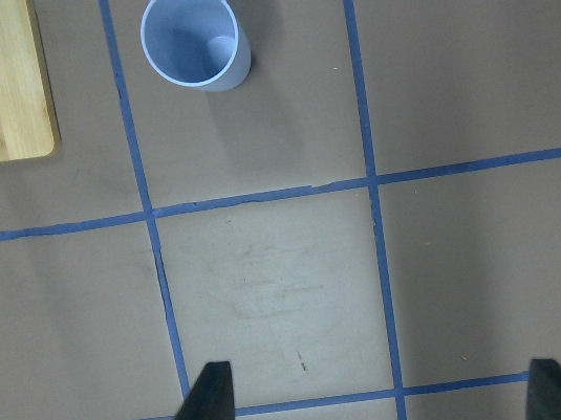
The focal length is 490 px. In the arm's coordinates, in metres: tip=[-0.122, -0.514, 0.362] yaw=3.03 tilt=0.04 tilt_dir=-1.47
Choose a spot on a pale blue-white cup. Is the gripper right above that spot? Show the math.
Pale blue-white cup: at (194, 39)
Going straight down, the gripper lands at: (366, 230)
Offset right in the image ≈ -0.164 m
Offset up in the image ≈ 0.189 m
Image right, in the arm's axes = (cos(yaw), sin(yaw)) = (cos(3.03), sin(3.03)) = (-0.994, 0.111)
Image up, in the arm's axes = (-sin(yaw), cos(yaw)) = (-0.111, -0.994)
Move = offset right × image right + offset up × image up = -0.164 × (-0.994, 0.111) + 0.189 × (-0.111, -0.994) = (0.142, -0.206) m
New position = tip + move = (-0.122, -0.514) + (0.142, -0.206) = (0.020, -0.720) m
Length of the move = √(0.142² + (-0.206)²) = 0.250 m
Lined up (within 0.02 m)? 0.250 ≥ 0.02, so no
